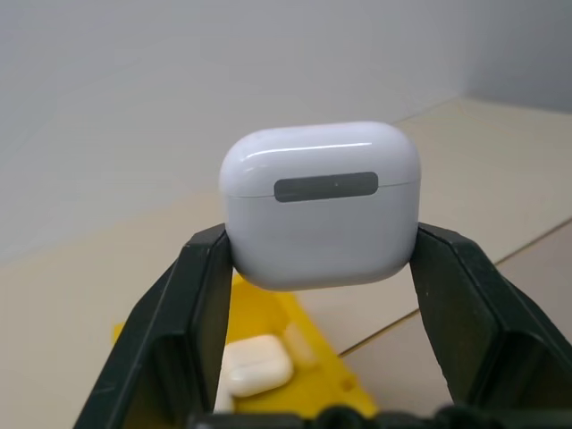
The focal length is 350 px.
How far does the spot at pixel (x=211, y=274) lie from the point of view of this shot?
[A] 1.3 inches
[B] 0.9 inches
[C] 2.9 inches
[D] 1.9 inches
C
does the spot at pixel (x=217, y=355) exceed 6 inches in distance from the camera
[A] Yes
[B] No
B
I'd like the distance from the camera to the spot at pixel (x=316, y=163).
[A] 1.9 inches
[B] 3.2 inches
B
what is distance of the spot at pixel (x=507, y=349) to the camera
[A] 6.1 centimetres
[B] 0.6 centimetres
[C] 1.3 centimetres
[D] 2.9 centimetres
A
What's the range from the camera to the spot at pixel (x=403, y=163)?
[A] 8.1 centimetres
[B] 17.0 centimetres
A
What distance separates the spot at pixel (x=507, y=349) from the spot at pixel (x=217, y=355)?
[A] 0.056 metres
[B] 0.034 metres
A
